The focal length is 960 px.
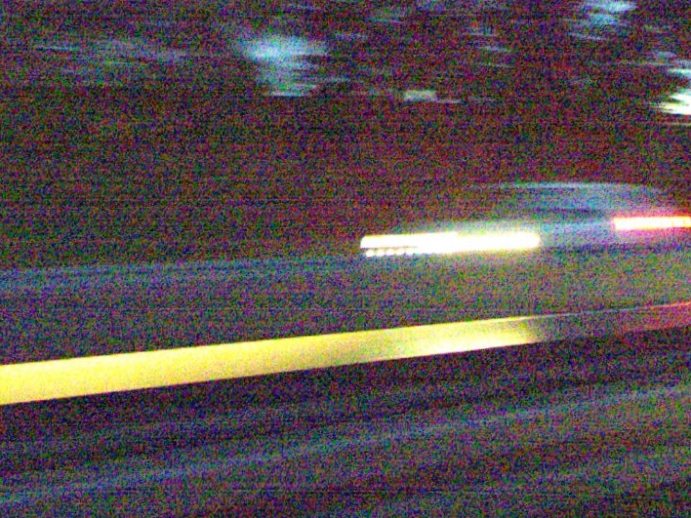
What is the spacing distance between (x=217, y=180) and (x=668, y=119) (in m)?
12.9

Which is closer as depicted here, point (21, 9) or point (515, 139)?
point (21, 9)

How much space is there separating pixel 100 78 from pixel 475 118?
9.22m

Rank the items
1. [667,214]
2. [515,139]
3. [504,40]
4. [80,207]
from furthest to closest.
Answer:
[515,139]
[504,40]
[80,207]
[667,214]

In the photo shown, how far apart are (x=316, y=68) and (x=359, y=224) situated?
3.58 m

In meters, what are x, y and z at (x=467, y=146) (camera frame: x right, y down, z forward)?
(2.82, -2.55, 22.80)

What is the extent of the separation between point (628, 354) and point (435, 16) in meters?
16.4

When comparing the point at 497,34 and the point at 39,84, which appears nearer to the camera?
the point at 39,84

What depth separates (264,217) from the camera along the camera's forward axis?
1863 cm

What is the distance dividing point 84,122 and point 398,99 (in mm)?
7837

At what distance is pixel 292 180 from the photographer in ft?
63.7

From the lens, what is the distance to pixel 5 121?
1595 centimetres

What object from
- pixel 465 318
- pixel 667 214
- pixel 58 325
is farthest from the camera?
pixel 667 214

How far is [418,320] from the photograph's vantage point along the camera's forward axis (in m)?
2.98

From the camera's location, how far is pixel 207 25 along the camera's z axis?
57.8 ft

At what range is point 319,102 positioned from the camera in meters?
19.7

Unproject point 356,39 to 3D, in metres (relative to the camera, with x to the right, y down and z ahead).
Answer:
(0.26, -4.93, 22.21)

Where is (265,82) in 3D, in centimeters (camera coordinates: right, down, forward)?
(-170, -360, 2015)

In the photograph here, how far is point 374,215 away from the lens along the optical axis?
20.0m

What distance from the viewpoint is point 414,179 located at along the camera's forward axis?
21484mm

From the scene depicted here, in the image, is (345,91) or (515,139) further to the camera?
(515,139)

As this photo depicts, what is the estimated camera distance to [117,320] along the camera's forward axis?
33.8 ft

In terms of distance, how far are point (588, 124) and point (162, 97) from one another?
434 inches
